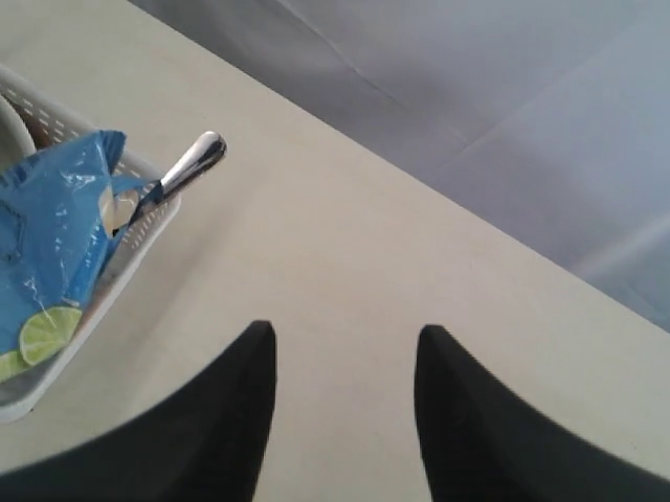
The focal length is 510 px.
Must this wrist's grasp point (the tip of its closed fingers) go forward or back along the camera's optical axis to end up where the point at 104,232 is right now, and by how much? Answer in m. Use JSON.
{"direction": "forward", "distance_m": 0.080}

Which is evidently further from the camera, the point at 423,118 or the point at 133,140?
the point at 423,118

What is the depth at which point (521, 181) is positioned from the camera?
826 mm

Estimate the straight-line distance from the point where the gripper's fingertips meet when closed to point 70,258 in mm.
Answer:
129

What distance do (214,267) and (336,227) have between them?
4.73 inches

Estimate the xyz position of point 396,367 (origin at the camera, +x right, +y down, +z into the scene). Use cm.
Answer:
(5.0, 11.2, 42.0)

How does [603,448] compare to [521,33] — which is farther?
[521,33]

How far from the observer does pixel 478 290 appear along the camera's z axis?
1.648ft

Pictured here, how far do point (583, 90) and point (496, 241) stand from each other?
293 mm

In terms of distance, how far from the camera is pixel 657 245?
815 mm

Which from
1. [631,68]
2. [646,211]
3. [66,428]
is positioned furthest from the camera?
[646,211]

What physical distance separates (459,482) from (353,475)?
0.31 meters

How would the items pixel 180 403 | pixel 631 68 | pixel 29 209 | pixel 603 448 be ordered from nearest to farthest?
pixel 180 403, pixel 29 209, pixel 603 448, pixel 631 68

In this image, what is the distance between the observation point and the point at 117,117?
41.0 centimetres

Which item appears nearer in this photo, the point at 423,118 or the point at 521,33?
the point at 521,33

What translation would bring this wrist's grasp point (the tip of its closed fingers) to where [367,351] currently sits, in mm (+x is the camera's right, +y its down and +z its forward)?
(25, 64, 294)

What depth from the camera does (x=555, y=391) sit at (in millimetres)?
486

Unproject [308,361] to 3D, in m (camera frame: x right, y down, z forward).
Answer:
(-0.019, 0.099, 0.387)

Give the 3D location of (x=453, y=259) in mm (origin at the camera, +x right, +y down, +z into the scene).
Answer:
(117, 29, 505)

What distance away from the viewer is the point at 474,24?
0.68m

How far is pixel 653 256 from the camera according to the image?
83.3 centimetres

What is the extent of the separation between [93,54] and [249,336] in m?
0.40

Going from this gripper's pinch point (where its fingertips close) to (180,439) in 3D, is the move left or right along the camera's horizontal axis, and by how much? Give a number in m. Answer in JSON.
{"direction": "left", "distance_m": 0.022}

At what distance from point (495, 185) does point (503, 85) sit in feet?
0.59

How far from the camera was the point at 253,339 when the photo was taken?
105mm

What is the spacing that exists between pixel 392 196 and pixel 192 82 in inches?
8.39

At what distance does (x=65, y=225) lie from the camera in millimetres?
195
